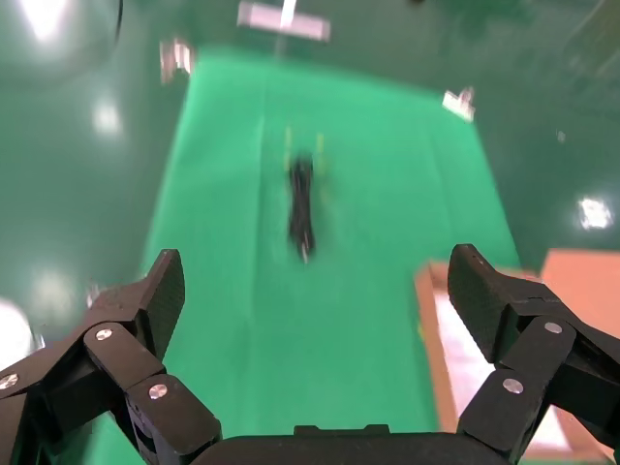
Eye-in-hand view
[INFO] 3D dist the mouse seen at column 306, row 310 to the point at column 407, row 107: mouse not visible
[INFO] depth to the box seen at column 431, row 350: 56.4 centimeters
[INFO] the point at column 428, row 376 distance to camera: 54.8 centimeters
